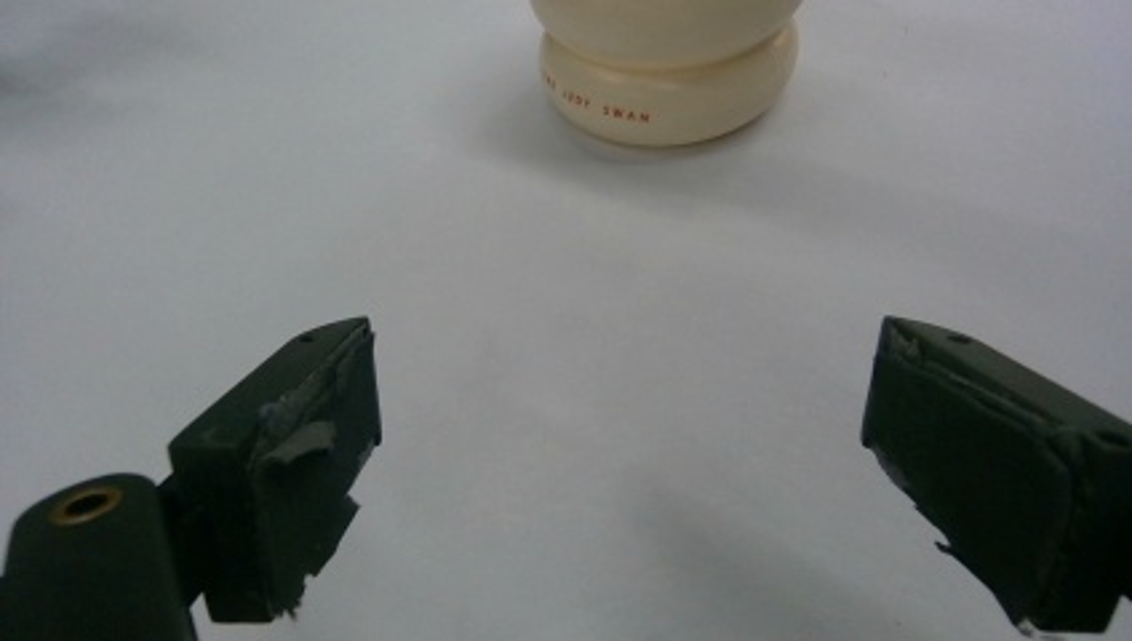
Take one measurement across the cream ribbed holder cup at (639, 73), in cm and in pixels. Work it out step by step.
Physical size ≈ 9.4 cm
Opposite edges: (543, 73), (791, 73)
Size in the image = 791 - 543 = 248 px
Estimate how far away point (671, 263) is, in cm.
19.2
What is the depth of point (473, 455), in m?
0.161
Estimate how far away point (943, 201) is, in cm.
19.2
